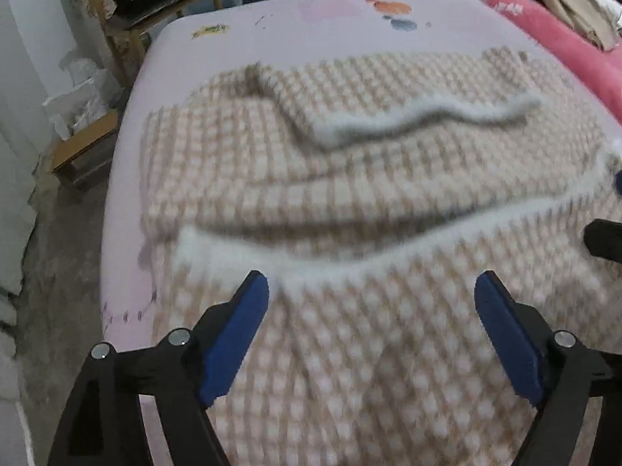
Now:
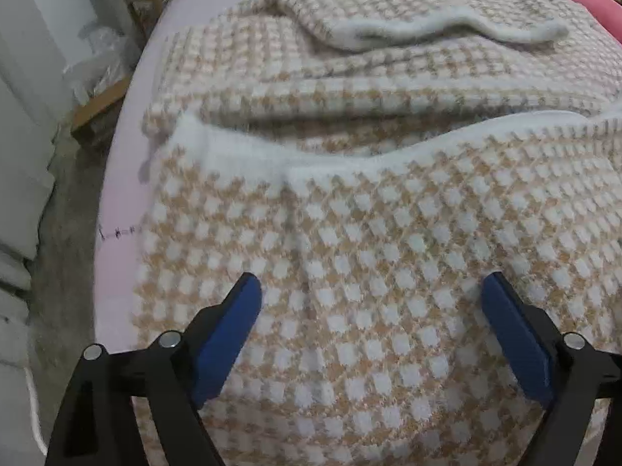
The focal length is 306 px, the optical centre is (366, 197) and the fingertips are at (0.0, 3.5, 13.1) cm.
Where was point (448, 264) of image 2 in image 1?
[422, 355]
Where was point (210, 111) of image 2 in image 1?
[207, 222]
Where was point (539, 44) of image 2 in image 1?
[512, 119]
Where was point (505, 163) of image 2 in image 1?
[472, 265]
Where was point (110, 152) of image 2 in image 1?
[105, 231]
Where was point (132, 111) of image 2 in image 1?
[122, 189]
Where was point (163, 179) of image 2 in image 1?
[175, 294]
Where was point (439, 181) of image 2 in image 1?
[414, 285]
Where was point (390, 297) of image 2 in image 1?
[376, 382]
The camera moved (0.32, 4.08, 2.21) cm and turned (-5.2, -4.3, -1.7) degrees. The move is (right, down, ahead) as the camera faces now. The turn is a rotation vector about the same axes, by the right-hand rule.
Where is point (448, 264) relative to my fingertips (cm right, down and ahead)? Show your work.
In image 1: (422, 355)
Lens distortion: too large to triangulate
Depth by eye ~ 11.8 cm
Right of the camera ~ 3.3 cm
Down from the camera ~ 2.7 cm
Offset = (right, down, depth) - fingertips = (3.3, 2.7, 11.8) - (0.0, 3.5, 13.1) = (3.3, -0.8, -1.3) cm
Between the fingers? maybe
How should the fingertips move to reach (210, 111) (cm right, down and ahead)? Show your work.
In image 1: (207, 222)
Lens distortion: too large to triangulate
Depth by eye ~ 14.2 cm
Right of the camera ~ -8.2 cm
Down from the camera ~ -4.5 cm
Offset = (right, down, depth) - fingertips = (-8.2, -4.5, 14.2) - (0.0, 3.5, 13.1) = (-8.2, -8.0, 1.1) cm
Between the fingers? no
